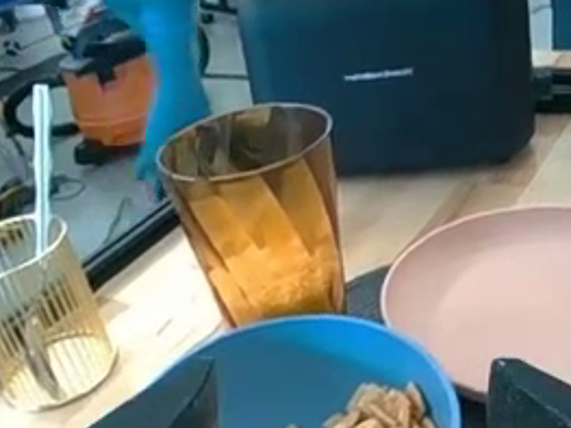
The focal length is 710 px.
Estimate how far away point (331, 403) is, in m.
0.370
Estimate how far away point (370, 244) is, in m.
0.553
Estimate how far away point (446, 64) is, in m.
0.568
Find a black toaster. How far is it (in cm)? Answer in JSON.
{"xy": [391, 16], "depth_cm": 55.8}
